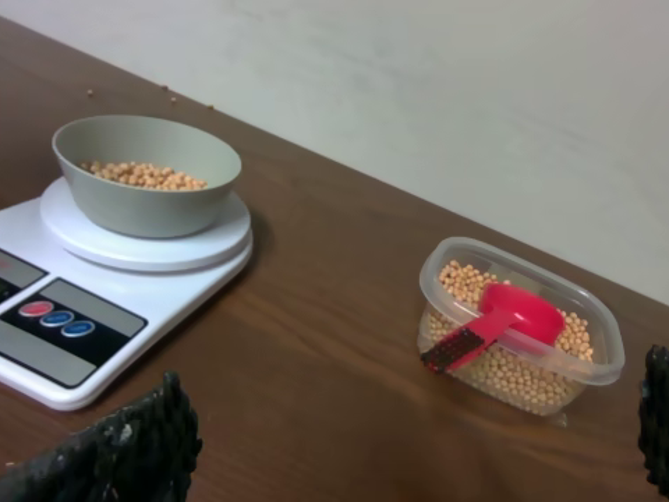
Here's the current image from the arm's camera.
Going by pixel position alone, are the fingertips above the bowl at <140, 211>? no
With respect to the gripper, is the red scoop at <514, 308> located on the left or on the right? right
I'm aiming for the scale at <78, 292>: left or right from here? left
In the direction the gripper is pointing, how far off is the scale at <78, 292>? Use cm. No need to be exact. 17
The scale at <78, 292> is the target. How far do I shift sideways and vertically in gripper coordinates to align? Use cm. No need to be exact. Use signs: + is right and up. [-20, -7]
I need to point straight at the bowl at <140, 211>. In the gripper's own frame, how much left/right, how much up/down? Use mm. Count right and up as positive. [-170, -26]
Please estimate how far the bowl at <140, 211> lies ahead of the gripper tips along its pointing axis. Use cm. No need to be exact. 20
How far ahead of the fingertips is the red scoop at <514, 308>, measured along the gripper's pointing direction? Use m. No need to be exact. 0.21
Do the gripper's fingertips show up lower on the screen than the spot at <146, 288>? yes
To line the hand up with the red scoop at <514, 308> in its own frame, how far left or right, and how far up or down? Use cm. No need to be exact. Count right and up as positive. [8, -11]
